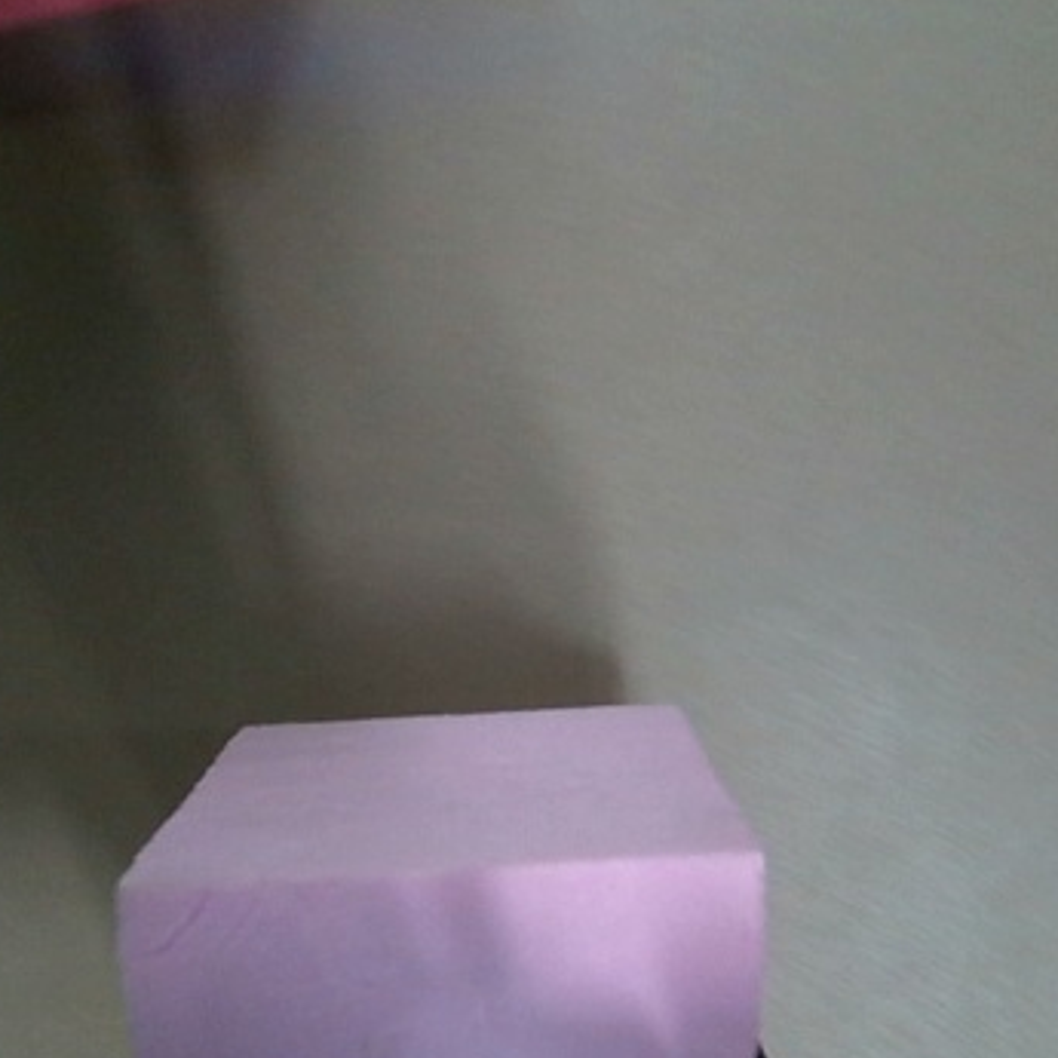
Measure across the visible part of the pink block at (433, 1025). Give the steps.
True size ≈ 5.8 cm
Edge pixels: (133, 1025), (755, 1025)
Size in pixels = 755 - 133 = 622 px
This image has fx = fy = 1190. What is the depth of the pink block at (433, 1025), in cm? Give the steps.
Distance = focal length * true size / size in pixels = 1190 * 5.8 / 622 = 11.1 cm
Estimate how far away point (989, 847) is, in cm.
19.4
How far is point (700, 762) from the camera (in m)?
0.141
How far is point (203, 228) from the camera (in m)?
0.172
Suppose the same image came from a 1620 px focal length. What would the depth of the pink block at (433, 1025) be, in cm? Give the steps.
Distance = focal length * true size / size in pixels = 1620 * 5.8 / 622 = 15.1 cm
